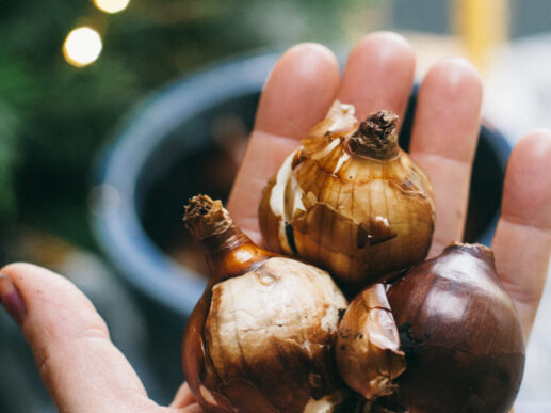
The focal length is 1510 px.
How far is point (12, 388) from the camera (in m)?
0.86
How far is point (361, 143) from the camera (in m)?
0.61
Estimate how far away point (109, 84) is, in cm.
76.4
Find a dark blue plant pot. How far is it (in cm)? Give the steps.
Position in the image: (171, 181)
Endpoints: (92, 218), (498, 132)
Size in pixels = √((498 − 92)² + (218 − 132)²) = 415 px
Physical size ≈ 20.8 cm
Depth = focal length × physical size ÷ size in pixels = 1510 × 20.8 ÷ 415 = 75.7 cm
